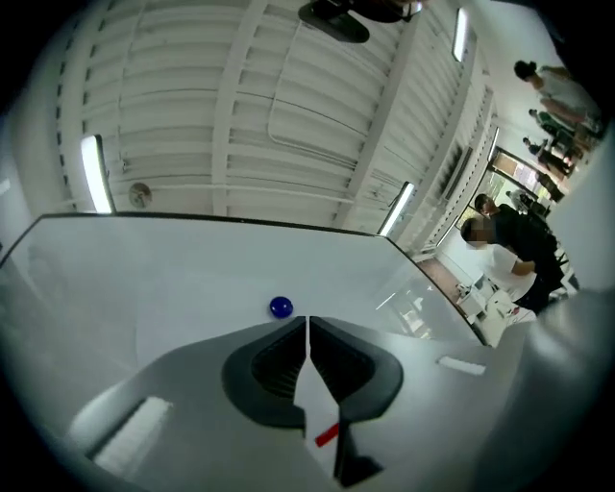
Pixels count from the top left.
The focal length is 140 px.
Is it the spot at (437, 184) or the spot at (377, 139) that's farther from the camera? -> the spot at (437, 184)
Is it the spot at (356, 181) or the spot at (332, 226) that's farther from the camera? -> the spot at (332, 226)
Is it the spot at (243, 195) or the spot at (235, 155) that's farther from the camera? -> the spot at (243, 195)
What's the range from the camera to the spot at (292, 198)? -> 155 cm
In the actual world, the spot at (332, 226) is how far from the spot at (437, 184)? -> 250 cm
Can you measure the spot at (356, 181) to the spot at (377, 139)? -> 52 cm
